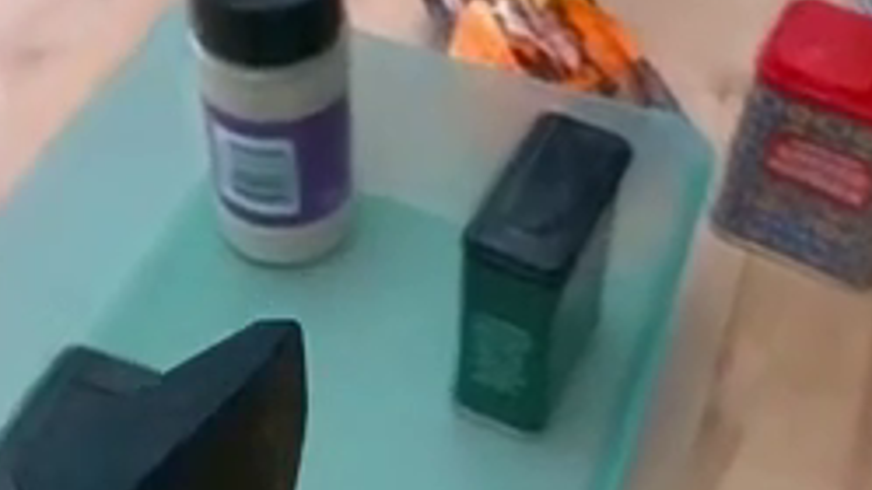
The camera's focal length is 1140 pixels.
So that the arms' paths don't cross, which object should the left-hand arm in the image handle, the dark green tin block at x=541, y=260 or the square jar?
Options: the square jar | the dark green tin block
the dark green tin block
If one sentence says the square jar is not left of centre and another says the square jar is not right of centre, which sentence is wrong, the first or the second?
Options: the first | the second
the second
In top-left-origin pixel coordinates, is the y of the packet at x=541, y=19 minus the y of the dark green tin block at x=541, y=260 negative or positive?
Options: positive | negative
negative
If the camera may only move in a straight line, which of the packet at x=541, y=19 or the dark green tin block at x=541, y=260 is the shorter trip to bump?
Options: the packet | the dark green tin block
the dark green tin block
